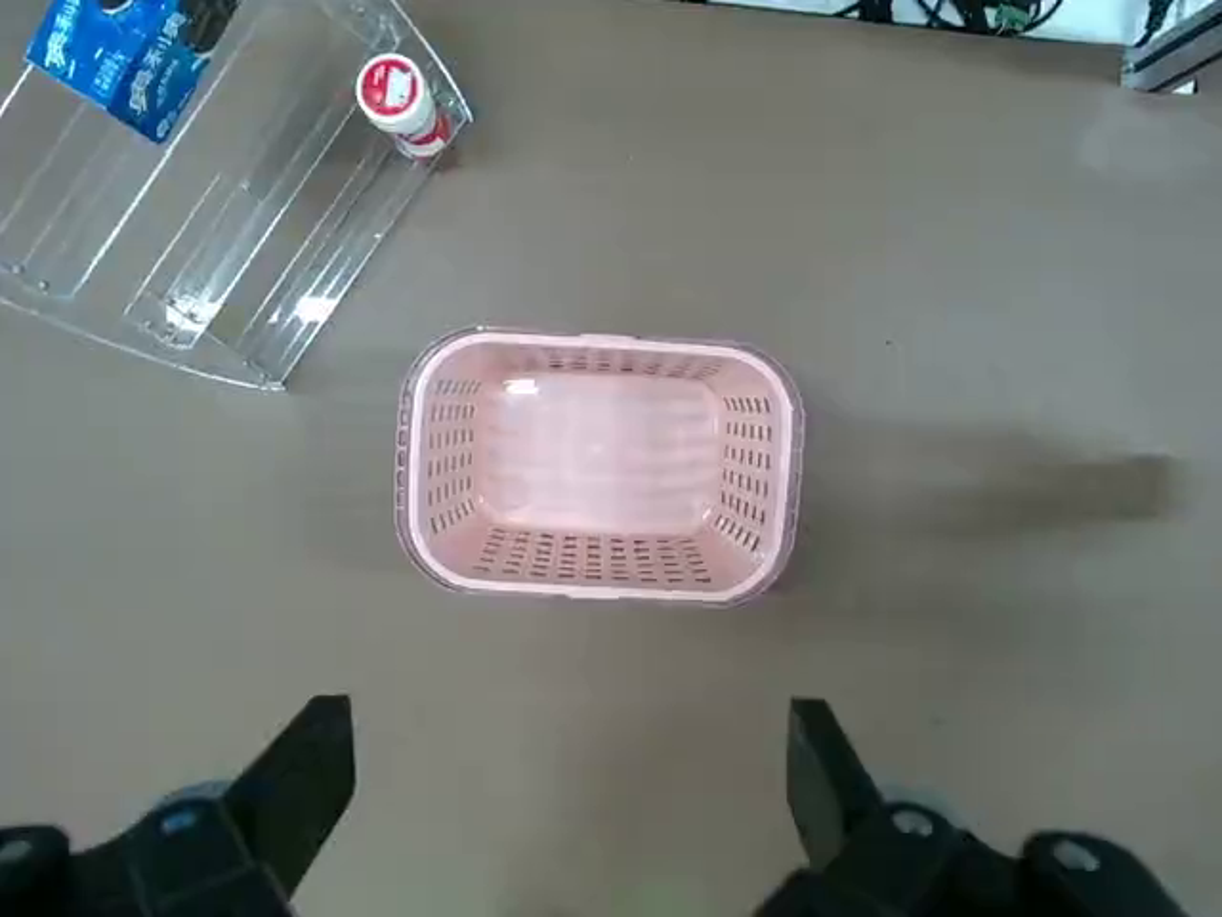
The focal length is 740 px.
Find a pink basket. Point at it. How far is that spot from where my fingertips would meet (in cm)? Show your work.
Where the fingertips would meet: at (575, 709), depth: about 15.6 cm
Pink basket: at (594, 467), depth: about 72.2 cm
Ahead = object depth - fingertip depth = 72.2 - 15.6 = 56.6 cm
Right of the fingertips: about -1.1 cm
Down from the fingertips: about -5.3 cm
Total distance = sqrt(ahead^2 + right^2 + down^2) = sqrt(56.6^2 + (-1.1)^2 + (-5.3)^2) = 56.9 cm
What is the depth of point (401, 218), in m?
0.699
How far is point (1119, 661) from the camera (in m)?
0.762
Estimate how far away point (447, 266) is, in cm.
70.6
